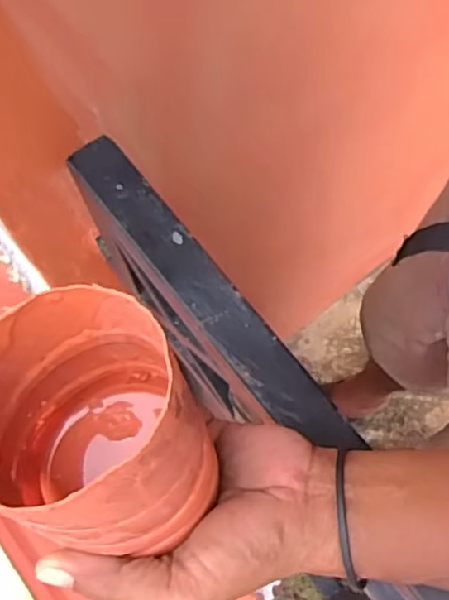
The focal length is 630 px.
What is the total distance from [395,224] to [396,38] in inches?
21.73

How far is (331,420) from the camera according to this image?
14.14 inches

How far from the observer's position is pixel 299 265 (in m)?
1.147

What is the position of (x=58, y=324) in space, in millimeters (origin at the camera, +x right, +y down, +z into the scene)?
(-69, 11, 265)

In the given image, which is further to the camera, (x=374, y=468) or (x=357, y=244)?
(x=357, y=244)

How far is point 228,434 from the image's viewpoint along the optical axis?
334 mm

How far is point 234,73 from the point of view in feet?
1.996

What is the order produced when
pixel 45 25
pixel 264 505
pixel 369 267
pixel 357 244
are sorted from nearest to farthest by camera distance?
pixel 264 505
pixel 45 25
pixel 357 244
pixel 369 267

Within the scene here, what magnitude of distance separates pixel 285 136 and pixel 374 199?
1.401ft

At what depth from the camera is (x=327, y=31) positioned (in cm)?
66.2

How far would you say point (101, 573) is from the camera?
26.2cm

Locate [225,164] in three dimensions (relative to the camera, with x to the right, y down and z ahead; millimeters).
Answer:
(2, -148, 715)

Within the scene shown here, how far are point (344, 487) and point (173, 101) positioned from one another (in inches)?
15.73

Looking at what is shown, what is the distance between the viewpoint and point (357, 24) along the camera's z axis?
68.6 centimetres

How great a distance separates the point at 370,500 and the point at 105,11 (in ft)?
1.246

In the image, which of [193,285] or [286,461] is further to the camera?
[193,285]

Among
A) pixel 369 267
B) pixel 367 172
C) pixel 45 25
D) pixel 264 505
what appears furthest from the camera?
pixel 369 267

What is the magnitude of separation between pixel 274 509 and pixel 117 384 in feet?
0.324

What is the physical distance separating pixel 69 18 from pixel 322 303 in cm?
101.8

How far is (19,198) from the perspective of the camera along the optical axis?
533 millimetres

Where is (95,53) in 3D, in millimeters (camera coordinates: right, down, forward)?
(-94, -180, 487)

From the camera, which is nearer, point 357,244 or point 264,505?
point 264,505

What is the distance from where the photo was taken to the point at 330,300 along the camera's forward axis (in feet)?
4.633
